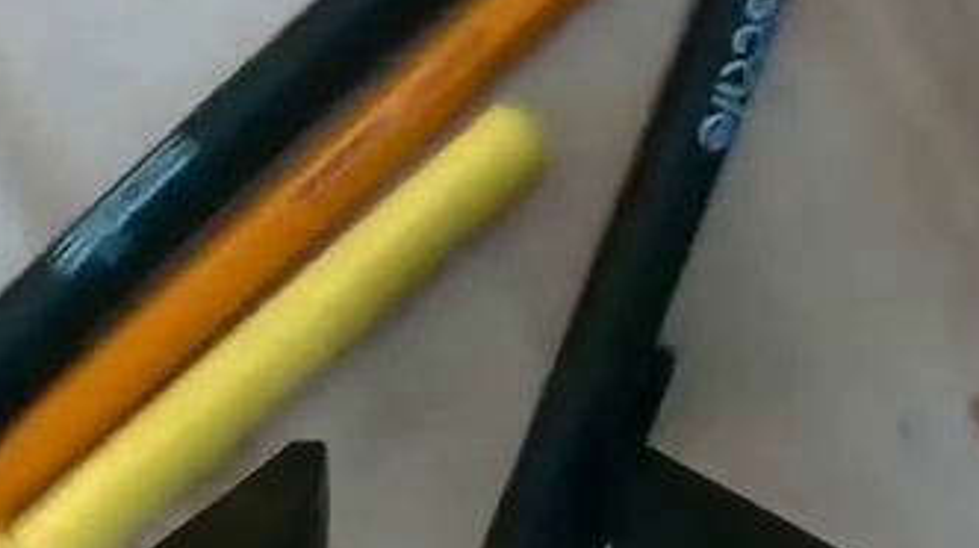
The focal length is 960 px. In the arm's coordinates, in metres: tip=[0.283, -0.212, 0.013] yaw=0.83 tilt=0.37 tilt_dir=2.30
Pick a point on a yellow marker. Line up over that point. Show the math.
Yellow marker: at (246, 381)
Going straight down, the gripper lands at: (465, 476)
Offset right in the image ~ -0.026 m
Offset up in the image ~ 0.013 m
Image right, in the arm's axes = (cos(yaw), sin(yaw)) = (cos(0.83), sin(0.83)) = (0.675, 0.738)
Image up, in the arm's axes = (-sin(yaw), cos(yaw)) = (-0.738, 0.675)
Move = offset right * image right + offset up * image up = -0.026 * (0.675, 0.738) + 0.013 * (-0.738, 0.675) = (-0.027, -0.010) m
Goal = tip + move = (0.283, -0.212) + (-0.027, -0.010) = (0.256, -0.222) m
Distance to move = sqrt((-0.027)**2 + (-0.010)**2) = 0.029 m
Lined up before moving (within 0.02 m)? 0.029 >= 0.02, so no
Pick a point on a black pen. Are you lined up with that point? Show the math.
Black pen: at (617, 340)
Going straight down, the gripper lands at: (465, 476)
Offset right in the image ~ 0.017 m
Offset up in the image ~ 0.017 m
Image right, in the arm's axes = (cos(yaw), sin(yaw)) = (cos(0.83), sin(0.83)) = (0.675, 0.738)
Image up, in the arm's axes = (-sin(yaw), cos(yaw)) = (-0.738, 0.675)
Move = offset right * image right + offset up * image up = 0.017 * (0.675, 0.738) + 0.017 * (-0.738, 0.675) = (-0.001, 0.024) m
Goal = tip + move = (0.283, -0.212) + (-0.001, 0.024) = (0.282, -0.188) m
Distance to move = sqrt((-0.001)**2 + 0.024**2) = 0.024 m
Lined up (within 0.02 m)? 0.024 >= 0.02, so no
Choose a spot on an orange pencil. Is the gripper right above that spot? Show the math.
Orange pencil: at (316, 192)
Going straight down, the gripper lands at: (465, 476)
Offset right in the image ~ -0.019 m
Offset up in the image ~ 0.034 m
Image right, in the arm's axes = (cos(yaw), sin(yaw)) = (cos(0.83), sin(0.83)) = (0.675, 0.738)
Image up, in the arm's axes = (-sin(yaw), cos(yaw)) = (-0.738, 0.675)
Move = offset right * image right + offset up * image up = -0.019 * (0.675, 0.738) + 0.034 * (-0.738, 0.675) = (-0.038, 0.009) m
Goal = tip + move = (0.283, -0.212) + (-0.038, 0.009) = (0.245, -0.203) m
Distance to move = sqrt((-0.038)**2 + 0.009**2) = 0.039 m
Lined up (within 0.02 m)? 0.039 >= 0.02, so no
